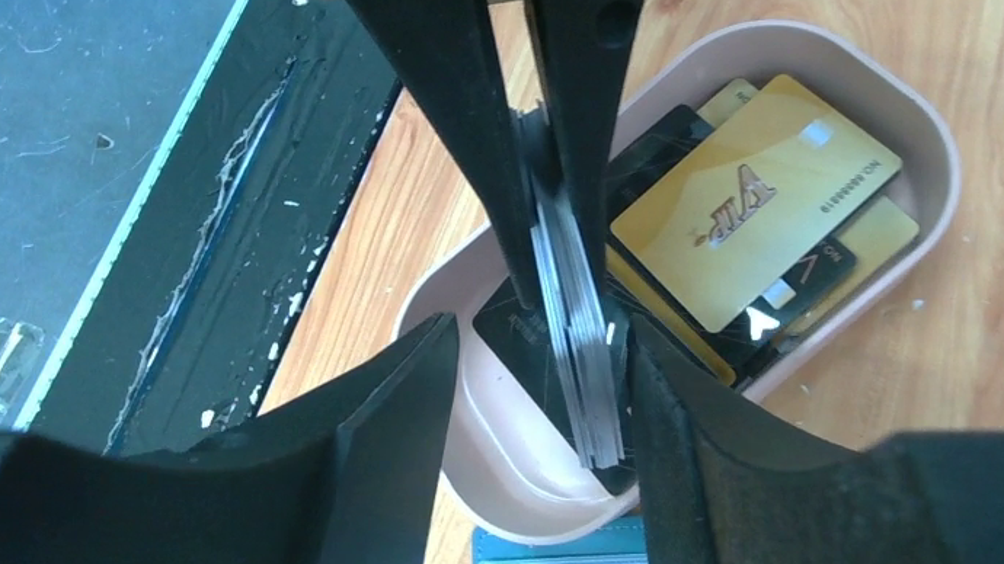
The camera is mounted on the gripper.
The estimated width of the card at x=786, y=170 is 5.3 centimetres.
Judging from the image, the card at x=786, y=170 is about 8.5 centimetres long.
